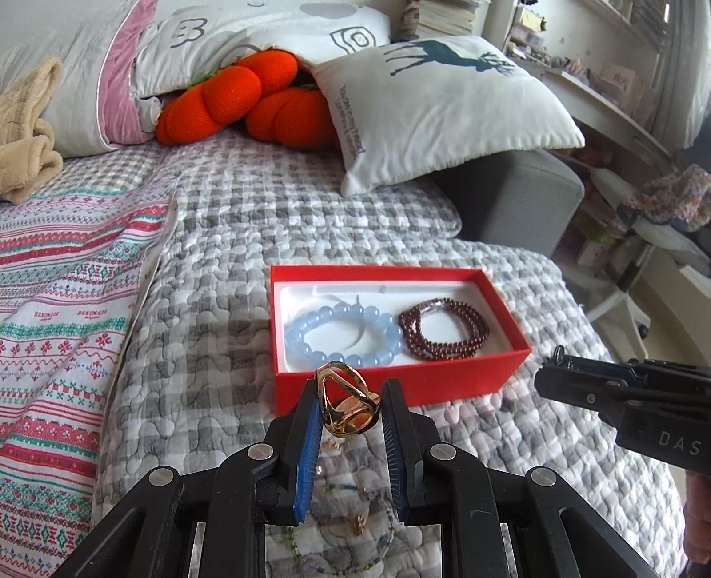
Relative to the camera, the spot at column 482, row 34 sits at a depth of 85.2 centimetres.
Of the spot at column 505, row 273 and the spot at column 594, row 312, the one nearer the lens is the spot at column 505, row 273.
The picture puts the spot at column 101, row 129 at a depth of 48.9 centimetres.
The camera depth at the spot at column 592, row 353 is 31.1 centimetres.
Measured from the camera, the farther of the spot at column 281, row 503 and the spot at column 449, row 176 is the spot at column 449, row 176.
